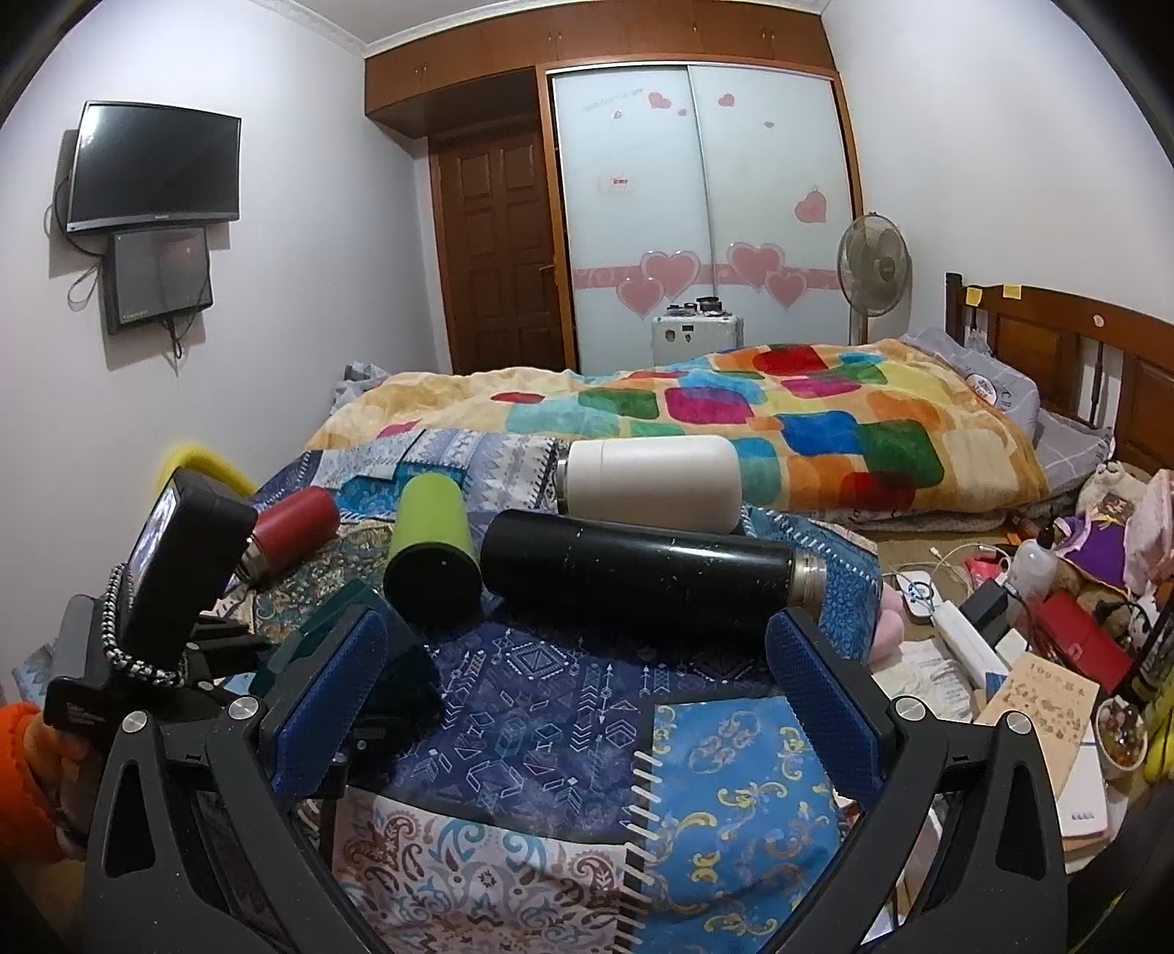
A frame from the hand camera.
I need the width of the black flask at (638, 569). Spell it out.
Five centimetres
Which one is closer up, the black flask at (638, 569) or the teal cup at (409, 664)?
The teal cup
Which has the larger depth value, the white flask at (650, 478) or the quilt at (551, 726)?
The white flask
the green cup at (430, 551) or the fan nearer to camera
The green cup
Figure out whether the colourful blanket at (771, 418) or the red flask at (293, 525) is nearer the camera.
The red flask
